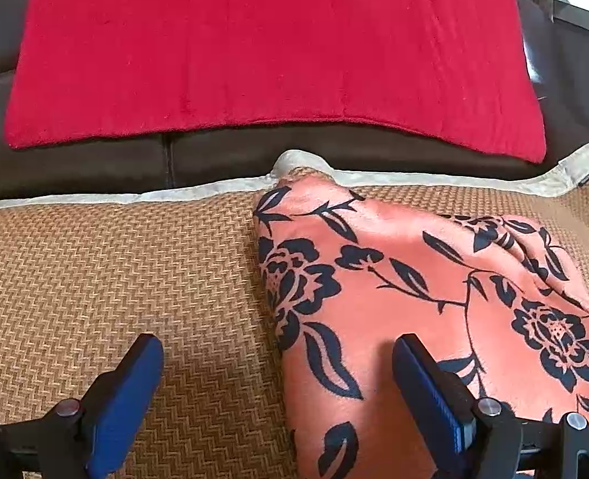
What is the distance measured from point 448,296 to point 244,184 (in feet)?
0.931

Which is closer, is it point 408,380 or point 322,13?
point 408,380

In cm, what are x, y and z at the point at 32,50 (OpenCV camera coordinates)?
(-37.4, -27.8, 32.5)

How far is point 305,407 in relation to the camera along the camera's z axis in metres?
0.130

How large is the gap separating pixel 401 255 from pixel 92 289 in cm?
22.6

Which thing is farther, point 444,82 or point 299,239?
point 444,82

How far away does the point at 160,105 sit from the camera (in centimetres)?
39.6

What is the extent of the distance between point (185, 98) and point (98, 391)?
409 mm

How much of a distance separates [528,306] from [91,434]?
0.219m

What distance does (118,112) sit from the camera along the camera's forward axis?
0.381 m

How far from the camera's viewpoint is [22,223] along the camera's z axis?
276 mm

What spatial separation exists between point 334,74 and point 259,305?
346 mm

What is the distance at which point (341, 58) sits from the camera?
43.1 centimetres

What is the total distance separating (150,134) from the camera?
16.08 inches

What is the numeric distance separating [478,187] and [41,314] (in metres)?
0.571

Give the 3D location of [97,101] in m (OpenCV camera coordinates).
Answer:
(-0.258, -0.184, 0.369)

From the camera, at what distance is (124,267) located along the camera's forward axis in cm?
25.6

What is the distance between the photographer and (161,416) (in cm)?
17.1

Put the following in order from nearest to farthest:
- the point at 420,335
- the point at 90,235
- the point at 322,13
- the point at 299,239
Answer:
1. the point at 420,335
2. the point at 299,239
3. the point at 90,235
4. the point at 322,13

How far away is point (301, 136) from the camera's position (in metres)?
0.447

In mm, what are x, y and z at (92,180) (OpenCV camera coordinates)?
(-274, -82, 402)

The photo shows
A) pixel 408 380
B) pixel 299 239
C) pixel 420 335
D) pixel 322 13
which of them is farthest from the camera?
pixel 322 13

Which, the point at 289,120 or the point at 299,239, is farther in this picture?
the point at 289,120
